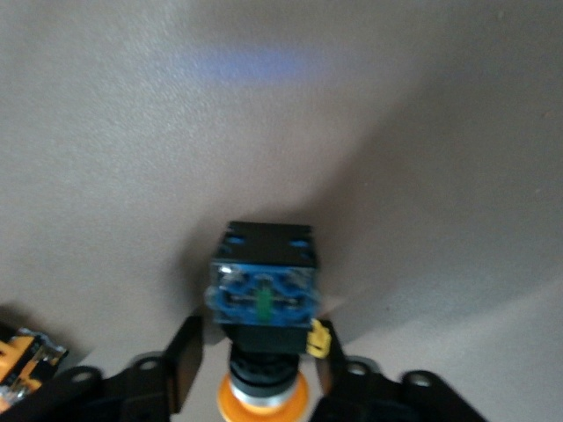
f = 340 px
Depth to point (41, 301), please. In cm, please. 15.6 cm
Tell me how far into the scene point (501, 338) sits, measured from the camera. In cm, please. 15.5 cm
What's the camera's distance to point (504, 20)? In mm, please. 101 mm
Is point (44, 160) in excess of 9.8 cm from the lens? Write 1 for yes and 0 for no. 1
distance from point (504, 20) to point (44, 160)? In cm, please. 16.3 cm
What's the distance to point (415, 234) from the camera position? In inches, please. 5.3 in
